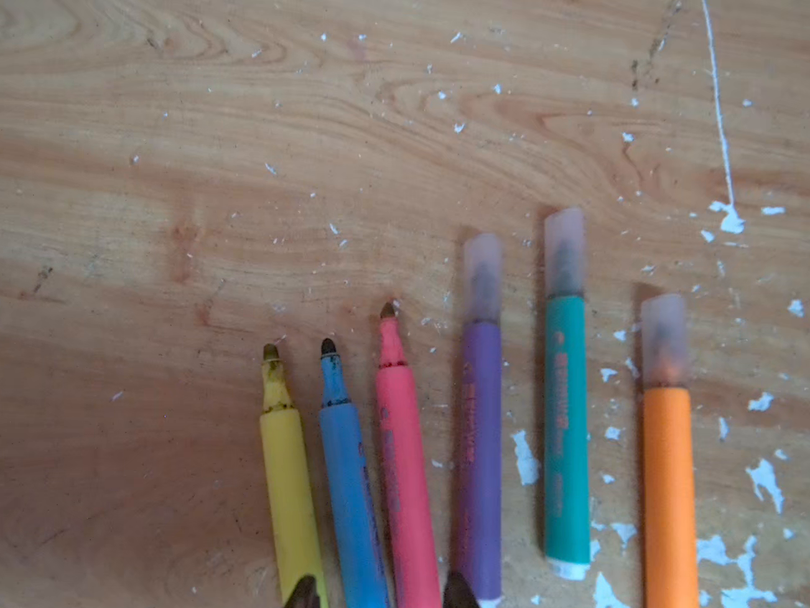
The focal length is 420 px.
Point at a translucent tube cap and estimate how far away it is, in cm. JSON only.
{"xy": [663, 312], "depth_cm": 17.2}
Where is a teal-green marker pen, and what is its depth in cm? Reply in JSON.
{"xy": [568, 498], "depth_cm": 15.3}
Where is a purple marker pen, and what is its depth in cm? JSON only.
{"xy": [481, 252], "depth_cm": 17.1}
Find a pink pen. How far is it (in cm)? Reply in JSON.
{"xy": [418, 584], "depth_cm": 14.7}
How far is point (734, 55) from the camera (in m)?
0.206
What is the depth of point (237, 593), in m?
0.156
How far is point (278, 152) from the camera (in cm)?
19.2
